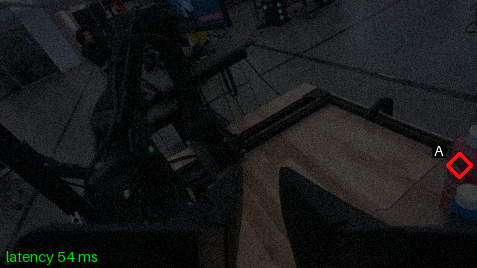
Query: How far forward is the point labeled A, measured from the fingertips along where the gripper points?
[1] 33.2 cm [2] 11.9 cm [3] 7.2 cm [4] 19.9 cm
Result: [4] 19.9 cm
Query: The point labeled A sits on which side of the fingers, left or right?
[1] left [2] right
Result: [2] right
